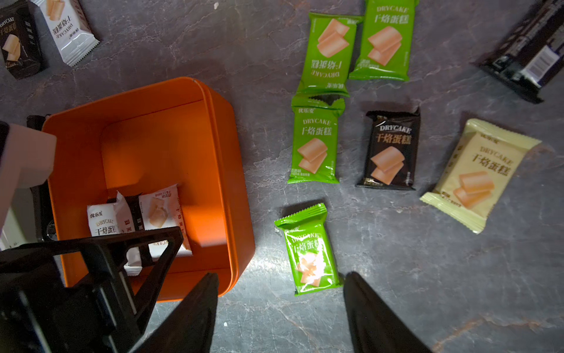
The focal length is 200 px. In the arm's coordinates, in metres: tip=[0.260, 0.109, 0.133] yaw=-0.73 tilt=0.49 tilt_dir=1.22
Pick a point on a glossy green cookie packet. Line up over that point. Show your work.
Glossy green cookie packet: at (333, 28)
Spot straight below the gripper: (300, 225)
Offset right in the picture ≈ 0.031 m
Offset up in the picture ≈ 0.178 m
Picture right, in the arm's axes = (cos(yaw), sin(yaw)) = (cos(-0.73), sin(-0.73)) = (0.745, -0.667)
Picture up, in the arm's axes = (-sin(yaw), cos(yaw)) = (0.667, 0.745)
Move = offset right * picture right + offset up * picture up = 0.031 * (0.745, -0.667) + 0.178 * (0.667, 0.745) = (0.142, 0.112) m
Goal = tip + move = (0.260, 0.109) + (0.142, 0.112) = (0.402, 0.221) m
Distance to move = sqrt(0.142^2 + 0.112^2) = 0.181 m
Lined up before the move (within 0.02 m)? 0.181 >= 0.02, so no
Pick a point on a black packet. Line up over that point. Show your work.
Black packet: at (396, 126)
Spot straight below the gripper: (300, 225)
Offset right in the picture ≈ 0.087 m
Offset up in the picture ≈ 0.089 m
Picture right, in the arm's axes = (cos(yaw), sin(yaw)) = (cos(-0.73), sin(-0.73)) = (0.745, -0.667)
Picture up, in the arm's axes = (-sin(yaw), cos(yaw)) = (0.667, 0.745)
Move = offset right * picture right + offset up * picture up = 0.087 * (0.745, -0.667) + 0.089 * (0.667, 0.745) = (0.124, 0.008) m
Goal = tip + move = (0.260, 0.109) + (0.124, 0.008) = (0.384, 0.117) m
Distance to move = sqrt(0.124^2 + 0.008^2) = 0.124 m
Lined up before the move (within 0.02 m)? 0.124 >= 0.02, so no
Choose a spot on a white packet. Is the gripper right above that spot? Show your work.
White packet: at (69, 28)
Spot straight below the gripper: (300, 225)
Offset right in the picture ≈ -0.287 m
Offset up in the picture ≈ 0.213 m
Picture right, in the arm's axes = (cos(yaw), sin(yaw)) = (cos(-0.73), sin(-0.73)) = (0.745, -0.667)
Picture up, in the arm's axes = (-sin(yaw), cos(yaw)) = (0.667, 0.745)
Move = offset right * picture right + offset up * picture up = -0.287 * (0.745, -0.667) + 0.213 * (0.667, 0.745) = (-0.072, 0.350) m
Goal = tip + move = (0.260, 0.109) + (-0.072, 0.350) = (0.188, 0.459) m
Distance to move = sqrt((-0.072)^2 + 0.350^2) = 0.357 m
Lined up (within 0.02 m)? 0.357 >= 0.02, so no
